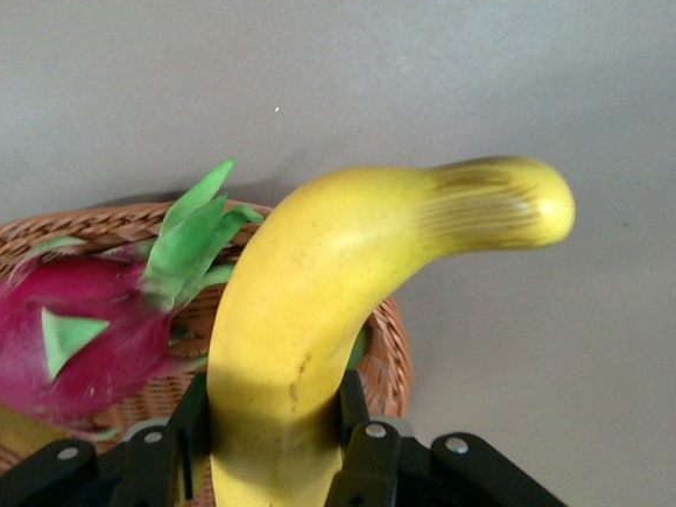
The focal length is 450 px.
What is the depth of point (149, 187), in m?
0.335
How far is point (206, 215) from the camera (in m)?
0.218
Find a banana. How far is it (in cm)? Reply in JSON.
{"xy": [351, 233], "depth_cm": 11.0}
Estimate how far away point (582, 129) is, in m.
0.333
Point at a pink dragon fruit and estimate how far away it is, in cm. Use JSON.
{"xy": [68, 337], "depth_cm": 22.5}
